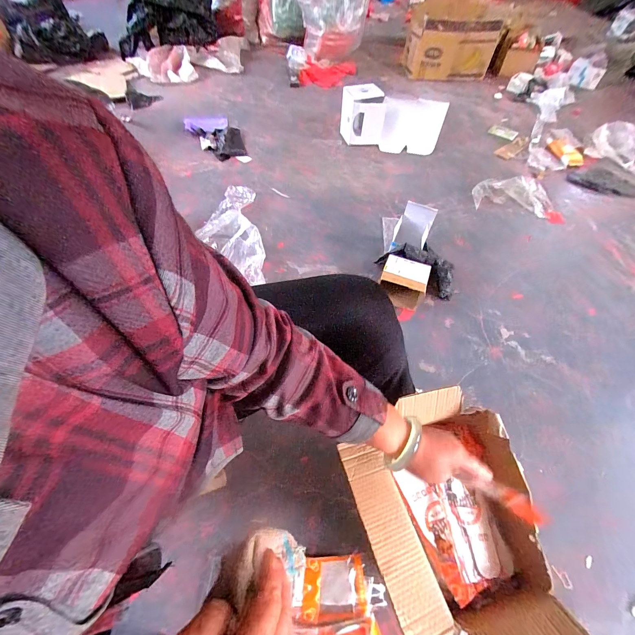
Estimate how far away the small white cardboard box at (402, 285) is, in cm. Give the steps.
Endpoints: (411, 260), (397, 307)
Actual span ≈ 14.9 cm
Span in the image = √((411 − 397)² + (307 − 260)²) = 49 px
Focal length ≈ 300 px
Depth = focal length × actual span ÷ span in the image = 300 × 14.9 ÷ 49 = 91.2 cm
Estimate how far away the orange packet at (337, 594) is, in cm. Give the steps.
Endpoints: (294, 606), (371, 606)
Actual span ≈ 14.5 cm
Span in the image = 371 − 294 = 77 px
Depth = focal length × actual span ÷ span in the image = 300 × 14.5 ÷ 77 = 56.5 cm
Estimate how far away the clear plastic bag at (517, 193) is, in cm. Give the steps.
Endpoints: (471, 192), (551, 203)
Actual span ≈ 32.4 cm
Span in the image = √((551 − 471)² + (203 − 192)²) = 81 px
Depth = focal length × actual span ÷ span in the image = 300 × 32.4 ÷ 81 = 120.0 cm
